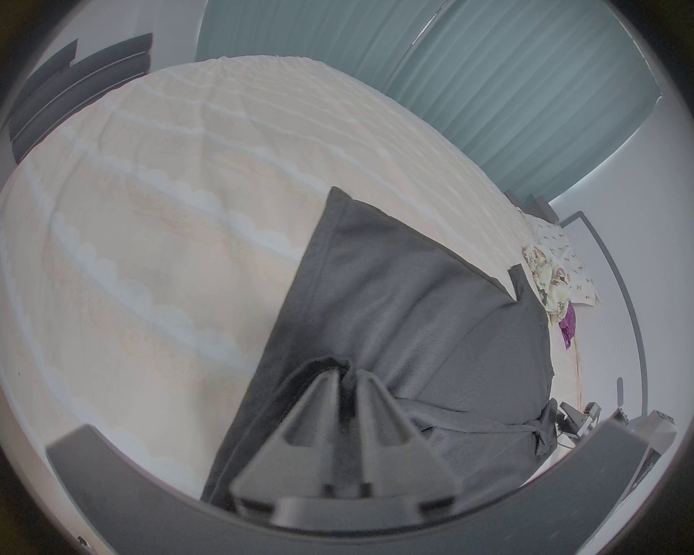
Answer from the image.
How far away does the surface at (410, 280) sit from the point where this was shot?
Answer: The camera sees the surface at (410, 280) at a depth of 0.156 m.
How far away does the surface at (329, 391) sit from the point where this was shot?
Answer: The camera sees the surface at (329, 391) at a depth of 0.070 m.
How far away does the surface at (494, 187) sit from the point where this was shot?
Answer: The camera sees the surface at (494, 187) at a depth of 0.824 m.
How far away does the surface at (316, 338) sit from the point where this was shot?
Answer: The camera sees the surface at (316, 338) at a depth of 0.106 m.
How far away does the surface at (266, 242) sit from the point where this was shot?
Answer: The camera sees the surface at (266, 242) at a depth of 0.122 m.
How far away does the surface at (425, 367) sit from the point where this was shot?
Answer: The camera sees the surface at (425, 367) at a depth of 0.125 m.
